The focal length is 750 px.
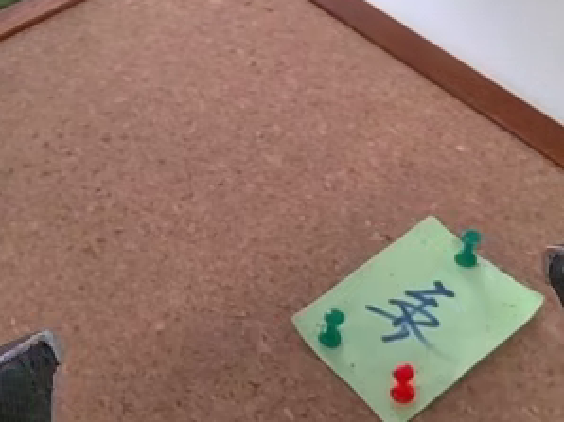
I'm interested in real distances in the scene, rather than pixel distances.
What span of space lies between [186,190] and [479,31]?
6.11 inches

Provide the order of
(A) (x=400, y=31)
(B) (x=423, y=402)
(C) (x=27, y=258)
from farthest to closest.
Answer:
(A) (x=400, y=31)
(C) (x=27, y=258)
(B) (x=423, y=402)

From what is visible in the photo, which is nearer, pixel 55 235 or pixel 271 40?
pixel 55 235

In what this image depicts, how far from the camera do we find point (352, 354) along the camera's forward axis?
0.243 metres

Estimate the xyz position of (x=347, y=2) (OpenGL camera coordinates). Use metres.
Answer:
(0.030, 0.097, -0.361)

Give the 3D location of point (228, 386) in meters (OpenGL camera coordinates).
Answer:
(-0.017, -0.056, -0.234)

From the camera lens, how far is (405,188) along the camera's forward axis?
293 mm

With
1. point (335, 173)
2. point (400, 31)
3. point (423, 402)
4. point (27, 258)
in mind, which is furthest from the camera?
point (400, 31)

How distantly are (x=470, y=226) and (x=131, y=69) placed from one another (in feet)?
0.534

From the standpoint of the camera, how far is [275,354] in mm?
242

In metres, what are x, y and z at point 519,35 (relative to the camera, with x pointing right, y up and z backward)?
(0.105, 0.077, -0.345)

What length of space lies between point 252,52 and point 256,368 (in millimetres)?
162

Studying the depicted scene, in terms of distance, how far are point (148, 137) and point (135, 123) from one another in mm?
10

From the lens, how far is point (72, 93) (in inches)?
12.82

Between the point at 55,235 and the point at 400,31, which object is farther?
the point at 400,31

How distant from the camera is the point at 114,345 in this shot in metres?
0.242

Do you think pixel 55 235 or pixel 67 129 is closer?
pixel 55 235

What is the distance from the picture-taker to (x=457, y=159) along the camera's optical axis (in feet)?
0.998

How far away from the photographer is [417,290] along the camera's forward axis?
0.854 ft

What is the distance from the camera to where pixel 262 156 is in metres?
0.302

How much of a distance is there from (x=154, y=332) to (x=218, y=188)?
0.225ft

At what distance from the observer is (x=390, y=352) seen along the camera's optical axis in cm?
24.4

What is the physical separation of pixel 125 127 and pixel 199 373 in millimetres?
121
